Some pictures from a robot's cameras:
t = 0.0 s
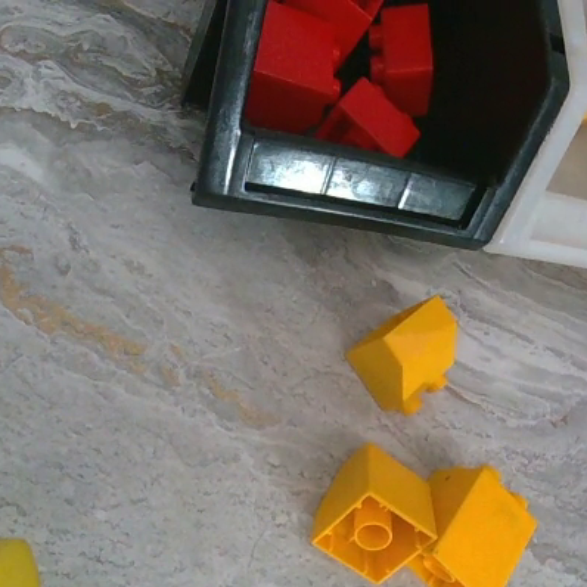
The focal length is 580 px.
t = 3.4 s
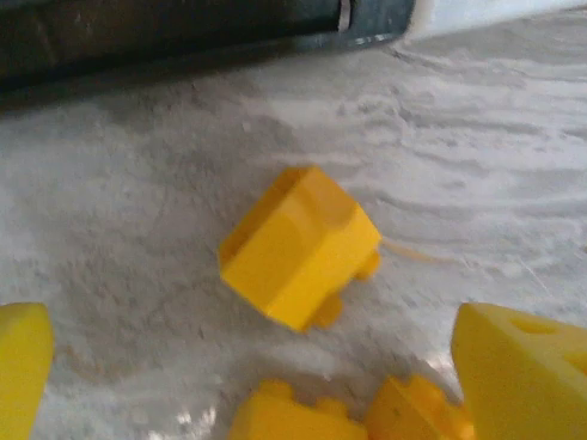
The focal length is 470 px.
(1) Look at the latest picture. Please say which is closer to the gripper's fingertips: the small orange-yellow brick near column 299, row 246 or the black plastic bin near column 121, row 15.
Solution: the small orange-yellow brick
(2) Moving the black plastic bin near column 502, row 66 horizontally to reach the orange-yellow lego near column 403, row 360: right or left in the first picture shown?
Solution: left
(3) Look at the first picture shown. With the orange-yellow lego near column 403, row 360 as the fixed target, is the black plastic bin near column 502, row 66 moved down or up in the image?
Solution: down
